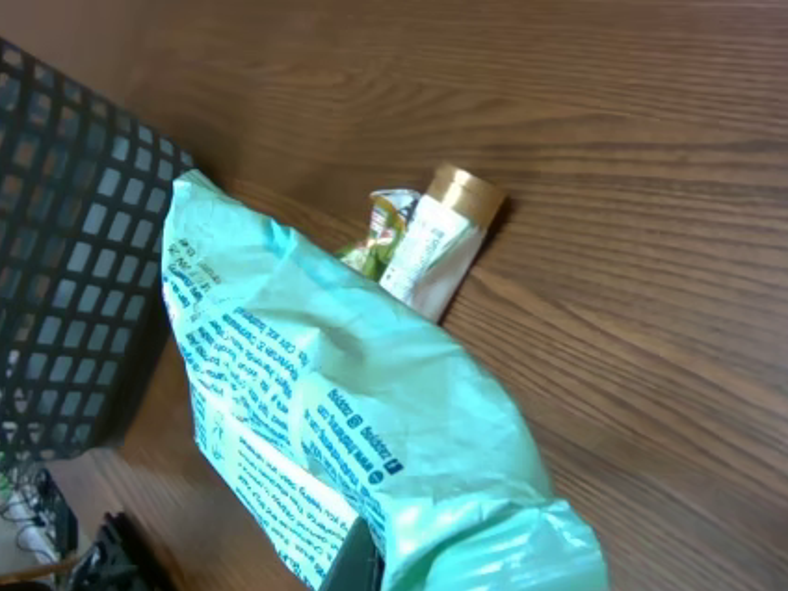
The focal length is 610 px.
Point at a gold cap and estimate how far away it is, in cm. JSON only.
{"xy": [469, 196], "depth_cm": 38.0}
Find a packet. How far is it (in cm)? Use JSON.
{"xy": [357, 420], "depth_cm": 8.6}
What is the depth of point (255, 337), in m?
0.10
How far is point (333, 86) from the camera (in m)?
0.55
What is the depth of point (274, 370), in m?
0.10
